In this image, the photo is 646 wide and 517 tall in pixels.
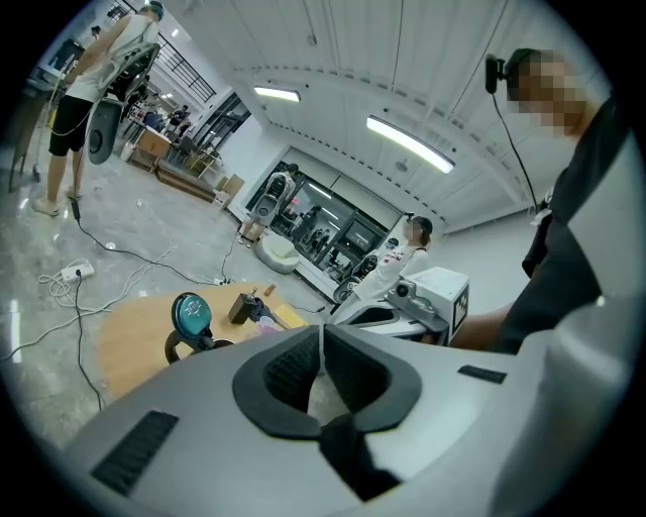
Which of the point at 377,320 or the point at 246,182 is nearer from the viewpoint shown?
the point at 377,320

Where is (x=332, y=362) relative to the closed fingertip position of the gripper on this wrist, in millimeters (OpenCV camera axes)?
(-1, 17, -21)

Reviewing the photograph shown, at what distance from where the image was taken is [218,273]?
152.6 centimetres

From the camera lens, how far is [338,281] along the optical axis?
11.282 ft

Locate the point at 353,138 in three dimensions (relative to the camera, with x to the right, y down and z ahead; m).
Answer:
(0.610, -2.242, 2.479)

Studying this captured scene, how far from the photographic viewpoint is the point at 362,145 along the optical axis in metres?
2.514

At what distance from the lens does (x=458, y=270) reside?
6.369ft

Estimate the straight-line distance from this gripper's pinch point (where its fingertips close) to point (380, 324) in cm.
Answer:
7.2

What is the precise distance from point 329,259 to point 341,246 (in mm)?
396

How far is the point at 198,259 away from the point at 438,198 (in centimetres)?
384.5

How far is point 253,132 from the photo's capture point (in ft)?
11.838

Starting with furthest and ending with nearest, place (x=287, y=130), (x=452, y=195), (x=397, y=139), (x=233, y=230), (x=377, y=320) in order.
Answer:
(x=287, y=130) > (x=233, y=230) > (x=452, y=195) > (x=397, y=139) > (x=377, y=320)

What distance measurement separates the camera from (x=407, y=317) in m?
0.163

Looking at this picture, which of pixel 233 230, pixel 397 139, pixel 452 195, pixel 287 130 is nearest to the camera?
pixel 397 139

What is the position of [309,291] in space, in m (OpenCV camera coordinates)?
(-0.254, 0.722, 3.001)

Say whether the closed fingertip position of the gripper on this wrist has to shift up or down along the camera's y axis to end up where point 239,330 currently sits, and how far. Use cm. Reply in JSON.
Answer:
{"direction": "down", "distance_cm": 26.7}

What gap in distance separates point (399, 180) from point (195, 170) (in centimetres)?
526.7

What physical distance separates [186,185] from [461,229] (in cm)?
576.3

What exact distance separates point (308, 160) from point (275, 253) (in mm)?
2596

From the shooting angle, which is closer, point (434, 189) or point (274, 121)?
point (434, 189)

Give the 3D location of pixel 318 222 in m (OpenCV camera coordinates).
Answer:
(-0.085, -0.781, 3.571)

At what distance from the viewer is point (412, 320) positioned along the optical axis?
0.509ft

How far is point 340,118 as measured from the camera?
7.008 ft

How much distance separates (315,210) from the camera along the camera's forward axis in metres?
3.581

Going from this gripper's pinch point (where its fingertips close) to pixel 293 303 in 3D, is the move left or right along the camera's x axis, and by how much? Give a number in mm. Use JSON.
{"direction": "left", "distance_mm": 439}

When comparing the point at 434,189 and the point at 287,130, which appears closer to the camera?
the point at 434,189

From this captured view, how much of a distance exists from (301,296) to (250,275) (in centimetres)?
95.3
